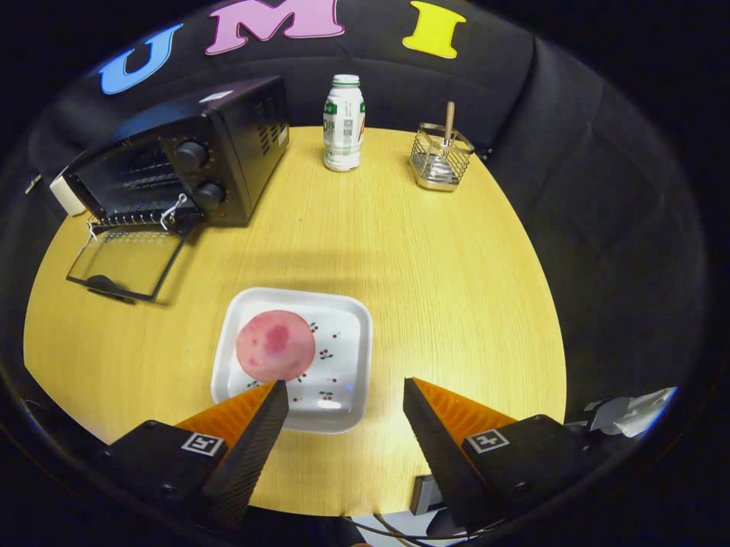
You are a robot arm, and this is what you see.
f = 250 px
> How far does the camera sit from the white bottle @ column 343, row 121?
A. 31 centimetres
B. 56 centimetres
A. 31 centimetres
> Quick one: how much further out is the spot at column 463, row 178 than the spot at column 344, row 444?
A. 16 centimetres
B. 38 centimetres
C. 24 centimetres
C. 24 centimetres
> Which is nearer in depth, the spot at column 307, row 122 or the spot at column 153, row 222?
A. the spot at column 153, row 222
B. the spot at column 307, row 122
A. the spot at column 153, row 222
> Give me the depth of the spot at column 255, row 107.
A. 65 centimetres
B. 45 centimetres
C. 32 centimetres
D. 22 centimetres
D. 22 centimetres
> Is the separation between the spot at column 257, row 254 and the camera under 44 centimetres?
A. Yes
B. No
A. Yes
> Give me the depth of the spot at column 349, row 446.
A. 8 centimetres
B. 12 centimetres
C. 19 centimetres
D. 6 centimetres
C. 19 centimetres
